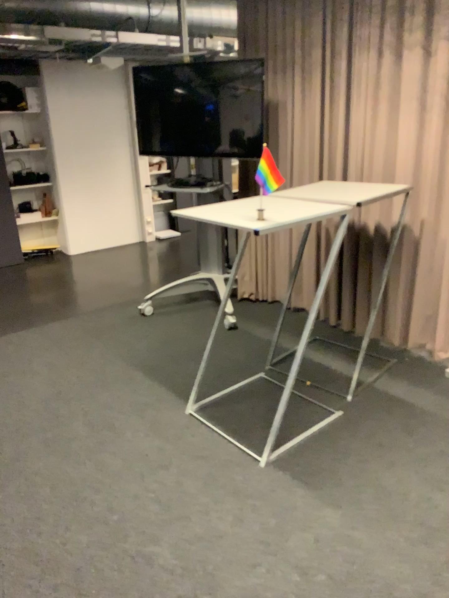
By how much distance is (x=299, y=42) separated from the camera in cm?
331

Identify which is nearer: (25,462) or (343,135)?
(25,462)

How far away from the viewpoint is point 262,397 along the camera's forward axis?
9.20 feet

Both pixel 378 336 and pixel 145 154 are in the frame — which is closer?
pixel 378 336

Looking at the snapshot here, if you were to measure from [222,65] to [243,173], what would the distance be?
0.83 metres

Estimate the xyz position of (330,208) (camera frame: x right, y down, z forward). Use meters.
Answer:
(0.48, -0.38, 2.25)

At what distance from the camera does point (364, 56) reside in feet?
9.75

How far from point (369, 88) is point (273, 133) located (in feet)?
2.85

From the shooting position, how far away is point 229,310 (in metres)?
2.60

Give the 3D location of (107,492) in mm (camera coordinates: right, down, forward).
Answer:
(-494, 854, 2107)

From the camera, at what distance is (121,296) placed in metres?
4.44

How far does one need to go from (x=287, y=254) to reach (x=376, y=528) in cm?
240

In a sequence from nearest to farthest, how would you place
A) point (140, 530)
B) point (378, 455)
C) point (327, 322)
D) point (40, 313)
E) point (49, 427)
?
point (140, 530) → point (378, 455) → point (49, 427) → point (327, 322) → point (40, 313)

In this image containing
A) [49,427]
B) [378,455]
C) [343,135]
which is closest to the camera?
[378,455]

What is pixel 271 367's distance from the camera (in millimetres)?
3145

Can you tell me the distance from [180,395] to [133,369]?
17.6 inches

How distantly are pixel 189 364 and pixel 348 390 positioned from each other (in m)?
1.02

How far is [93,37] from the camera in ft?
13.6

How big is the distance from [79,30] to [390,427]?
3814 millimetres

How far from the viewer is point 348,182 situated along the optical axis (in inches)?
125

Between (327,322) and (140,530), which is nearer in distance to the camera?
(140,530)

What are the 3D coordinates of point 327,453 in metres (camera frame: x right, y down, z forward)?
(0.48, 0.75, 2.29)

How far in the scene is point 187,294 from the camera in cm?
438
